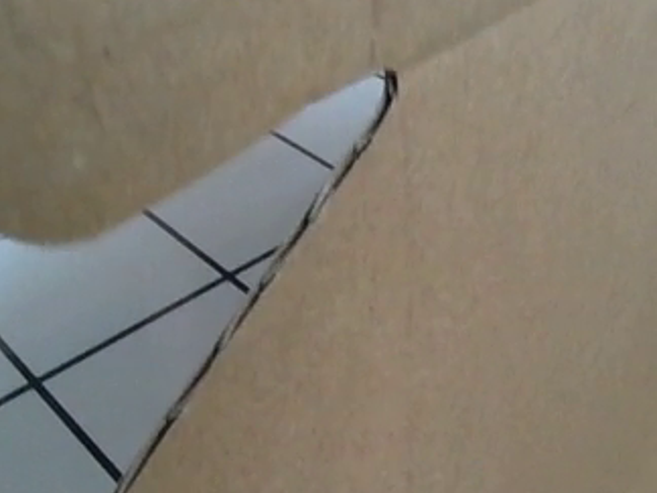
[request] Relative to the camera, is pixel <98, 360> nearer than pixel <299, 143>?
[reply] yep
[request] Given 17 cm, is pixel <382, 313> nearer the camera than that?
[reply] yep
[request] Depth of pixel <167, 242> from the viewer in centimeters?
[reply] 39.6 cm
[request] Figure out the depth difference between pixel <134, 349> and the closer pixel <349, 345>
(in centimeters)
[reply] 25.1 cm
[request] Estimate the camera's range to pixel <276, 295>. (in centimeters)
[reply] 7.5 cm
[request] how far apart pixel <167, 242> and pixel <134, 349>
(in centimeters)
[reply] 7.4 cm
